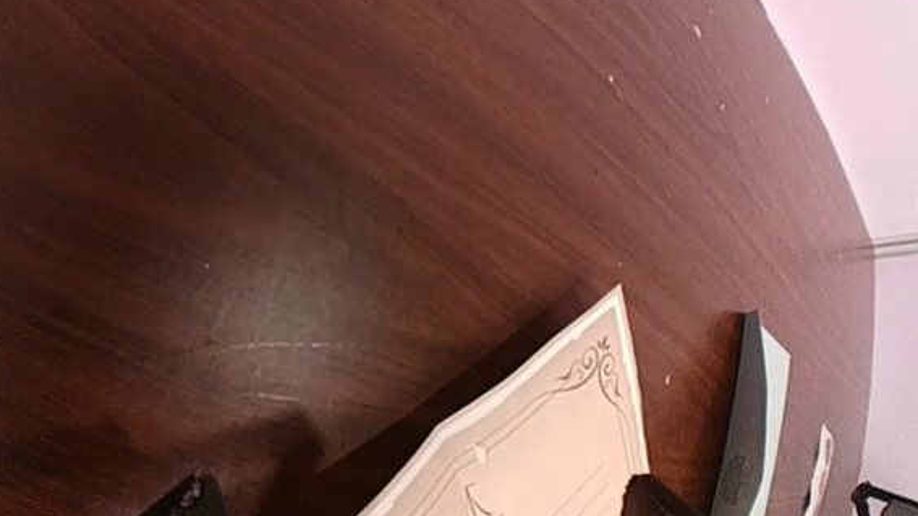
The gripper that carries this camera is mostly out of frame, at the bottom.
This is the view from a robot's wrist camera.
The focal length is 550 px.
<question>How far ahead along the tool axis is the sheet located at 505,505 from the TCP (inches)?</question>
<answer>2.0</answer>
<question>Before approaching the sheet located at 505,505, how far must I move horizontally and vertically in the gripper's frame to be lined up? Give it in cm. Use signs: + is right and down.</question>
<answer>[2.8, 6.7]</answer>
